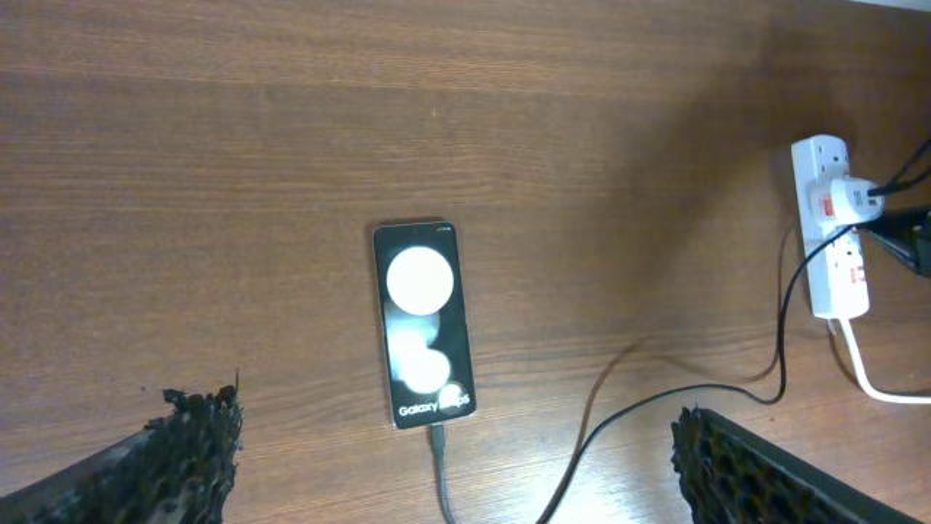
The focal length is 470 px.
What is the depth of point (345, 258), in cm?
38.6
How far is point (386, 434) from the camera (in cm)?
38.1
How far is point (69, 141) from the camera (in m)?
0.34
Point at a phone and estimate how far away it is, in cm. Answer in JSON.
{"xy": [425, 334], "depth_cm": 39.4}
